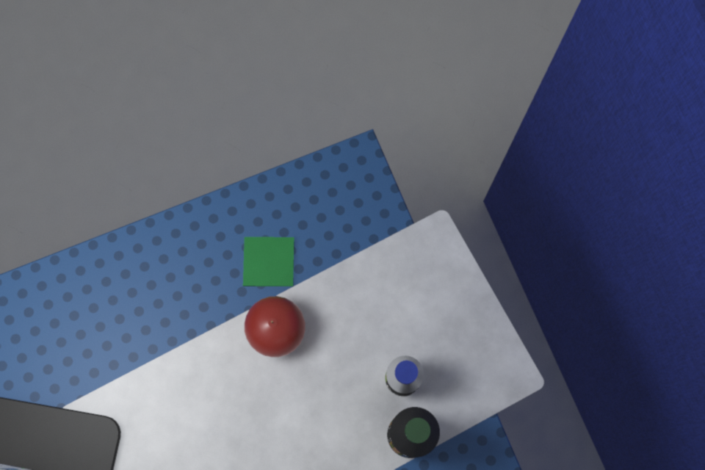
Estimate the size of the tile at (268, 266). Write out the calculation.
Physical span ≈ 7.0 cm
Edge pixels: (268, 237), (268, 286)
Apparent span = 286 - 237 = 49 px
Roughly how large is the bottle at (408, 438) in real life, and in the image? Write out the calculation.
Physical span ≈ 6.7 cm
Edge pixels: (395, 452), (432, 414)
Apparent span = √((432 - 395)² + (452 - 414)²) = 53 px
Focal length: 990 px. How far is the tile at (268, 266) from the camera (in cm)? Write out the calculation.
Depth = focal length · physical span / apparent span = 990 · 7.0 / 49 = 141.4 cm
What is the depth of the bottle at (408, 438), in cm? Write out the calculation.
Depth = focal length · physical span / apparent span = 990 · 6.7 / 53 = 125.2 cm
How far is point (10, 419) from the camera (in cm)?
136.9
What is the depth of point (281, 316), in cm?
133.5
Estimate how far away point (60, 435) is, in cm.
136.5
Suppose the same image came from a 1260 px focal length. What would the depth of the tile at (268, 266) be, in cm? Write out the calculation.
Depth = focal length · physical span / apparent span = 1260 · 7.0 / 49 = 180.0 cm
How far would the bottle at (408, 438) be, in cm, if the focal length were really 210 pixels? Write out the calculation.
Depth = focal length · physical span / apparent span = 210 · 6.7 / 53 = 26.5 cm
